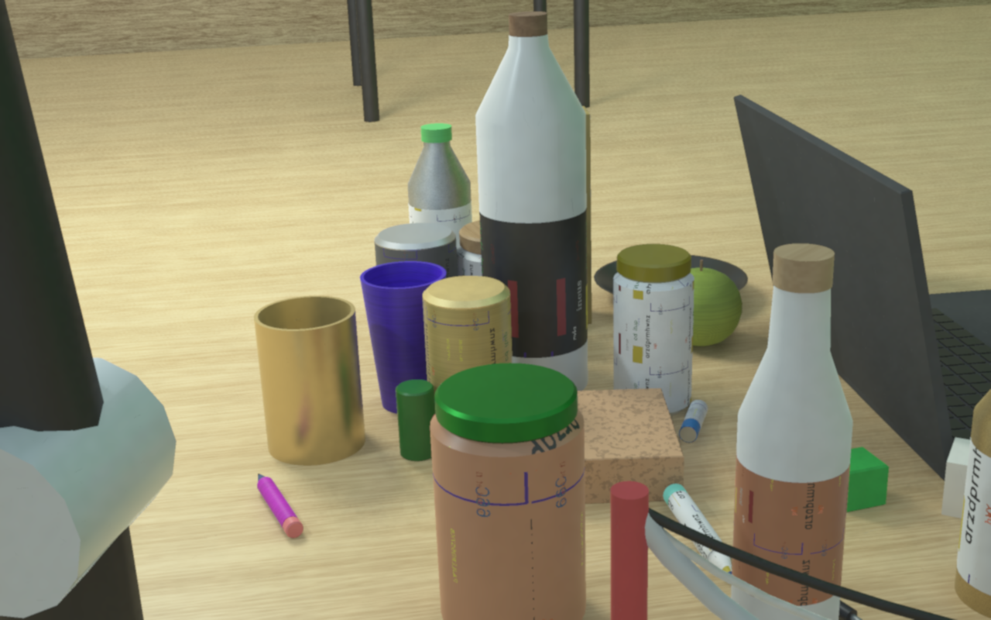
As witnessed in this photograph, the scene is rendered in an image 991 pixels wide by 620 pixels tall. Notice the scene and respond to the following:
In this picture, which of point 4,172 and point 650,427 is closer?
point 4,172

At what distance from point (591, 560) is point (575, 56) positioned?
4.967ft

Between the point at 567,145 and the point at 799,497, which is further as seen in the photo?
the point at 567,145

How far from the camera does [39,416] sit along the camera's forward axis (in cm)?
51.6

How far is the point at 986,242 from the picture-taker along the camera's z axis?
1379 mm

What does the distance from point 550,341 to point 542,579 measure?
1.126ft

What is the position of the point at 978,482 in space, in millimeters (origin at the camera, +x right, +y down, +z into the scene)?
(276, 99, 698)

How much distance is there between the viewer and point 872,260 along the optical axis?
2.847 ft

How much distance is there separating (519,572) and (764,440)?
0.152 meters

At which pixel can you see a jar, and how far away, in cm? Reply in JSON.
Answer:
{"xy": [509, 494], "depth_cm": 65.5}

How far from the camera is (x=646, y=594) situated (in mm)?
403

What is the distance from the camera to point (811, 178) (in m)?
0.949

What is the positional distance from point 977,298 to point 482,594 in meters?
0.704

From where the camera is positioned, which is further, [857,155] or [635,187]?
[857,155]

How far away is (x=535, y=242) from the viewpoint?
966mm

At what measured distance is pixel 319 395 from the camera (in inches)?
35.58

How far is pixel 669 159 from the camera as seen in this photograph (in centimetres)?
180.5

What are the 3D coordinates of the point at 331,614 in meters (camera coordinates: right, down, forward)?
(-0.099, 0.184, 0.737)

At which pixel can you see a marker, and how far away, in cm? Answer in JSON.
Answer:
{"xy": [279, 507], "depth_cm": 83.9}
